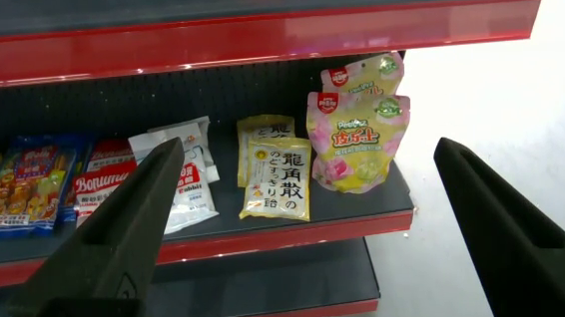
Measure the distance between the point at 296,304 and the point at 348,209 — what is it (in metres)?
0.42

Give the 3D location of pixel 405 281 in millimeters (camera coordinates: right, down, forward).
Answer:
(377, 377, 997)

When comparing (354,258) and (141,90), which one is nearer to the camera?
(141,90)

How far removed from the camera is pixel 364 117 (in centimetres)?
55.5

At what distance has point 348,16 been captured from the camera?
0.940 ft

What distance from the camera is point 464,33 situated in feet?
1.02

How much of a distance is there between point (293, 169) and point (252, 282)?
0.44 meters

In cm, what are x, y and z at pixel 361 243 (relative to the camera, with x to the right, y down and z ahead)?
(24.2, 26.0, 99.7)

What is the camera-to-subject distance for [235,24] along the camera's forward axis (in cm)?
27.4

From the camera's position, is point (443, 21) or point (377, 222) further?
point (377, 222)

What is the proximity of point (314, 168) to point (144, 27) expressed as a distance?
1.468 feet

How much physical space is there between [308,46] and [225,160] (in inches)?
17.93

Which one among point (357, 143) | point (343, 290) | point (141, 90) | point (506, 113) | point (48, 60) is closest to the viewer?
point (48, 60)

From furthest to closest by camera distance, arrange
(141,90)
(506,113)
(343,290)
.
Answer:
1. (506,113)
2. (343,290)
3. (141,90)

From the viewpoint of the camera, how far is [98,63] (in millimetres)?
275

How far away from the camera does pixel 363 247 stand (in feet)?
3.25

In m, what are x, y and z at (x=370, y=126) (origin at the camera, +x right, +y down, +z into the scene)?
(0.150, -0.054, 0.558)

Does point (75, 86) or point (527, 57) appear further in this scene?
point (527, 57)

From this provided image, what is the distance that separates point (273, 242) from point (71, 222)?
1.258 ft

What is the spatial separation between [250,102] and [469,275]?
84.8 cm

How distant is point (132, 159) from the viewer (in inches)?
26.65

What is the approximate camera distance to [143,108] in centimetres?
72.5

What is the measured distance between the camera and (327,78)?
1.896ft
